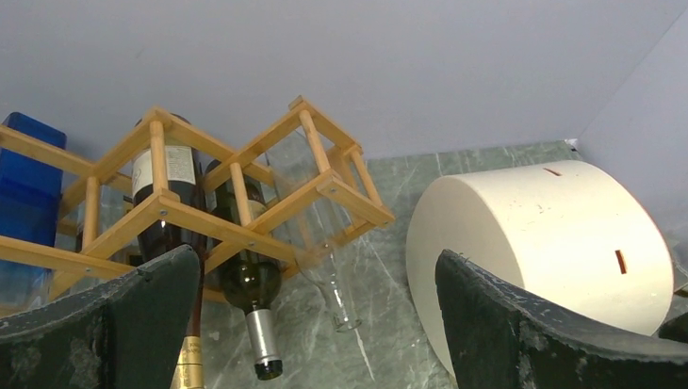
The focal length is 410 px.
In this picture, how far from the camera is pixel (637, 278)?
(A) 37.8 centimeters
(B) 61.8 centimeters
A
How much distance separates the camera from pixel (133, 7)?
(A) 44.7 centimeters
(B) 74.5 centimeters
A
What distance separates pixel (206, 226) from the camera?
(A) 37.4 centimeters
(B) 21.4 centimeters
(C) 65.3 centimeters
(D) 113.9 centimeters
A
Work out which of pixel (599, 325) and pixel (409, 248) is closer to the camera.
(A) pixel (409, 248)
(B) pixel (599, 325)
B
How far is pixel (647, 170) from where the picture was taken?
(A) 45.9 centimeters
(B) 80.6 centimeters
B
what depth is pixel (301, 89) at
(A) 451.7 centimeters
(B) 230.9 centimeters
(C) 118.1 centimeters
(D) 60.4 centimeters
D
